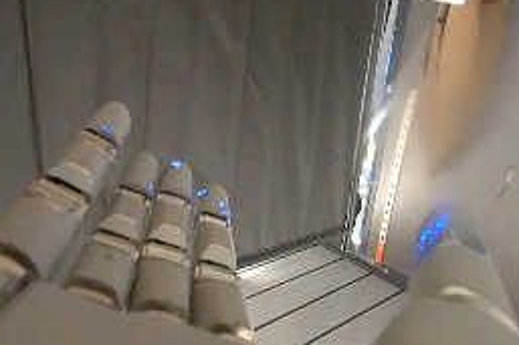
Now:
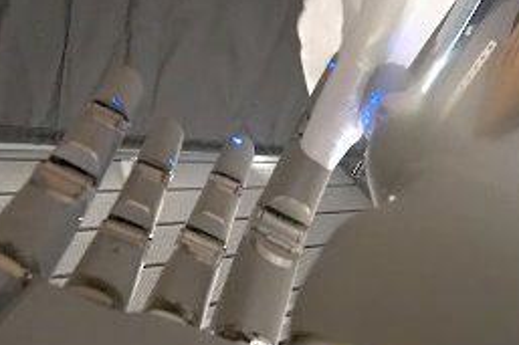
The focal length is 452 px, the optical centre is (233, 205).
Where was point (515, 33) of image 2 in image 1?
[429, 75]
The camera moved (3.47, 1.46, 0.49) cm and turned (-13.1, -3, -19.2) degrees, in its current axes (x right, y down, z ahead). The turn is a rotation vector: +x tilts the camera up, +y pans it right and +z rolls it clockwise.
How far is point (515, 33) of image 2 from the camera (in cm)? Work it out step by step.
Match in image 1: (429, 75)
Lens distortion: small, but non-square pixels can throw off triangulation
Depth by eye ≈ 174.7 cm
